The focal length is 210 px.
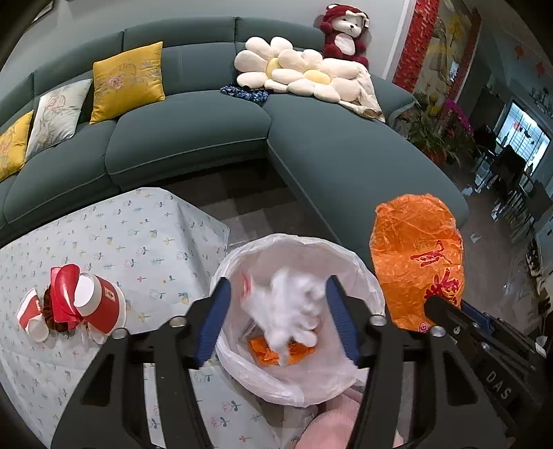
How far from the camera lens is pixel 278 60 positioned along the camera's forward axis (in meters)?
1.01

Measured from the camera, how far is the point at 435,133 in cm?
122.5

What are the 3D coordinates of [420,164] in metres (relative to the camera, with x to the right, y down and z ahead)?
(0.604, -0.251, 0.730)

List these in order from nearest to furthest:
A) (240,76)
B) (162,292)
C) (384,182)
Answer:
1. (162,292)
2. (384,182)
3. (240,76)

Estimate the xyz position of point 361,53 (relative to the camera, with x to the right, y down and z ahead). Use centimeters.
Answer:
(67.9, -138.3, 120.3)

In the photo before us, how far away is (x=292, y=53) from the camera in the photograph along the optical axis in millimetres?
990

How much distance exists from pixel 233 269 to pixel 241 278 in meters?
0.04

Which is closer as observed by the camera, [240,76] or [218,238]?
[218,238]

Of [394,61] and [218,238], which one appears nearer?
[218,238]

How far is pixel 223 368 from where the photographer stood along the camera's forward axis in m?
0.21

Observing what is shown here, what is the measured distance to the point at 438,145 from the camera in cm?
123.9

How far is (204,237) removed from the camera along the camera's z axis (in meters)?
0.45

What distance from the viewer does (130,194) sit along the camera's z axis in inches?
14.71

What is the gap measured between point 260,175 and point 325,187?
61.7cm

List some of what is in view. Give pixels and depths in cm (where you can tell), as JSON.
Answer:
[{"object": "white crumpled wad", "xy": [294, 311]}, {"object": "white-lined trash bin", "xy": [363, 273], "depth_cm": 31.3}, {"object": "orange scraps", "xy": [273, 351]}, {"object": "flower-print tablecloth", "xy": [121, 235], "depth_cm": 31.0}]

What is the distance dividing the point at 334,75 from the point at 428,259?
127.9 centimetres

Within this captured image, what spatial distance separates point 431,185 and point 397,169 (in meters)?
0.17

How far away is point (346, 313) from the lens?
86 mm
